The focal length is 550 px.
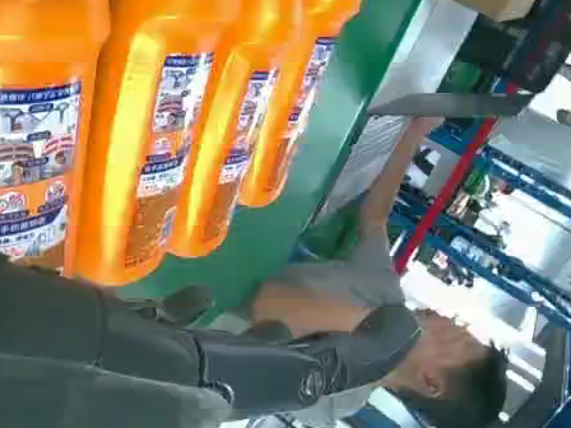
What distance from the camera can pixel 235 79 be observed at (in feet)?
1.310

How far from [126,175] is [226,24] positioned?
0.367ft

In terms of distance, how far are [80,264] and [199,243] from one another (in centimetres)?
12.3

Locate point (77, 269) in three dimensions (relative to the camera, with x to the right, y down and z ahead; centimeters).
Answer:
(-14.3, 3.8, 37.7)

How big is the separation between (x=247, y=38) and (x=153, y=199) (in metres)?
0.130

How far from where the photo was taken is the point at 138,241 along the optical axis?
384 mm

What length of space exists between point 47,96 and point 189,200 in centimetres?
21.6

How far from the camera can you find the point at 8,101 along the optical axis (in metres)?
0.231

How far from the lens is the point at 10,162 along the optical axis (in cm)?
25.1

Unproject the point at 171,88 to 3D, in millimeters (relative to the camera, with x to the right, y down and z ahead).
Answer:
(-69, -76, 329)

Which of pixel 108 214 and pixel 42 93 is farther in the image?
pixel 108 214

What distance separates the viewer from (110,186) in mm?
346

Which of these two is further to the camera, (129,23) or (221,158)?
(221,158)

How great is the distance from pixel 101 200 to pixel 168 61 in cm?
10.1

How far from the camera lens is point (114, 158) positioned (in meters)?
0.335

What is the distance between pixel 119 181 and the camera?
1.132 feet

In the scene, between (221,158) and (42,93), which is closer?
(42,93)

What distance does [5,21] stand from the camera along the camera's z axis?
20.9 cm

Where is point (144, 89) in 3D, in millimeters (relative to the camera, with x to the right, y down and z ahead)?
(-82, -73, 317)

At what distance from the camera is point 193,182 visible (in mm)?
447

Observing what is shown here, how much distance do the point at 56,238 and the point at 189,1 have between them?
0.151m
